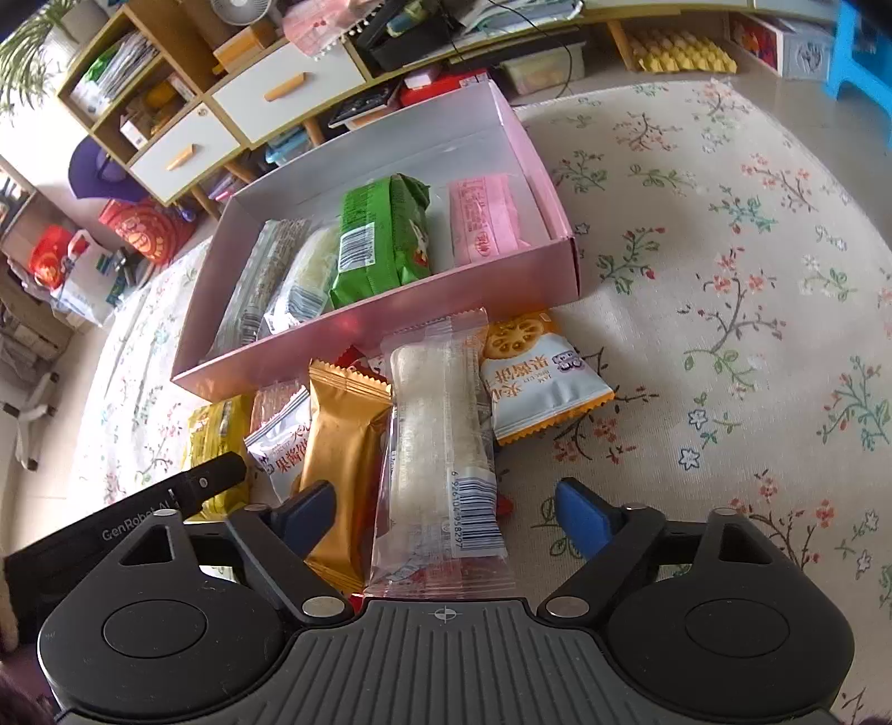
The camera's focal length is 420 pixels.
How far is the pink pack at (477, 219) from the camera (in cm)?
21.9
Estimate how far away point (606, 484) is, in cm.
15.5
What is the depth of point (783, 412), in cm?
13.5
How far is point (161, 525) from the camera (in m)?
0.073
